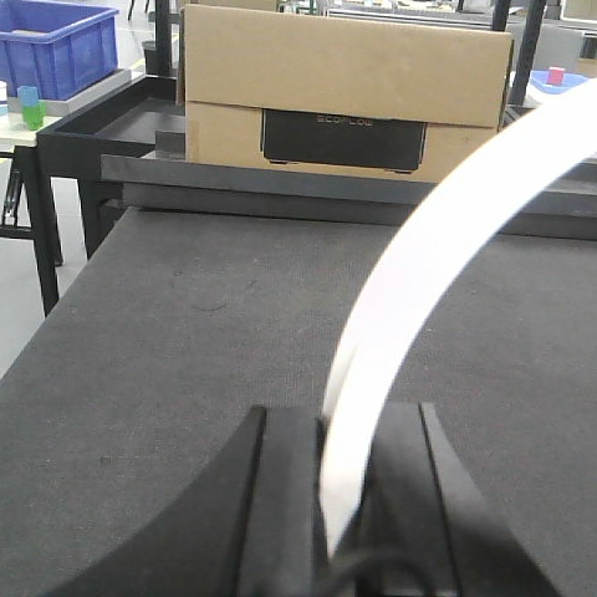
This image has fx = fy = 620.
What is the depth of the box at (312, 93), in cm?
87.2
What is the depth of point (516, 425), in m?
0.579
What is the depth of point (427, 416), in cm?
10.4
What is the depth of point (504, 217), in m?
0.092
